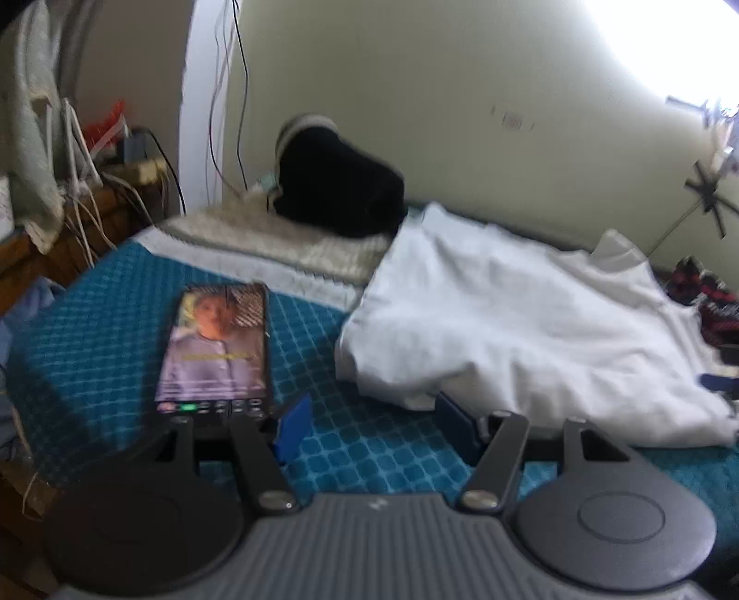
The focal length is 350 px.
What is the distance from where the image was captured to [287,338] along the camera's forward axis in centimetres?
24.1

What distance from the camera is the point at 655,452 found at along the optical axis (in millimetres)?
189

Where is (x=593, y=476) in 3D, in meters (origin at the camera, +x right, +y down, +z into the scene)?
(0.048, 0.035, 0.062)

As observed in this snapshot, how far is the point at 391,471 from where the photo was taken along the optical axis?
0.170 metres

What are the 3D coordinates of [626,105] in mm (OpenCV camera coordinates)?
(453, -402, 416)

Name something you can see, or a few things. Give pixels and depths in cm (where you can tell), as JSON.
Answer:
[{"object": "bed", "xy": [115, 322], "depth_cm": 21.4}, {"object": "white garment", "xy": [507, 322]}, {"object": "lit phone", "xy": [217, 345]}]

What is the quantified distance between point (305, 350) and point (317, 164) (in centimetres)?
26.5

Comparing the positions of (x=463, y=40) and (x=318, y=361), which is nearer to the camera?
(x=318, y=361)

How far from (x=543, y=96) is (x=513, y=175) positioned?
6.60 inches

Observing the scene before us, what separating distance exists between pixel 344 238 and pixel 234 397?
27.6 centimetres

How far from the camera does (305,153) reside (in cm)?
38.2

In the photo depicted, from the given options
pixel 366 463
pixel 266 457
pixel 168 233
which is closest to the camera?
pixel 266 457

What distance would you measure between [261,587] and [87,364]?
23.1 cm

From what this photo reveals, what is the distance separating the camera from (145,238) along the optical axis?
1.073 feet

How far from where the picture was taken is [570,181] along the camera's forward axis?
534mm

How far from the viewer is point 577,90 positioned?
435 millimetres

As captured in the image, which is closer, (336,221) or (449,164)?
(336,221)

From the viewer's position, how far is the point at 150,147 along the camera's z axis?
46.8cm
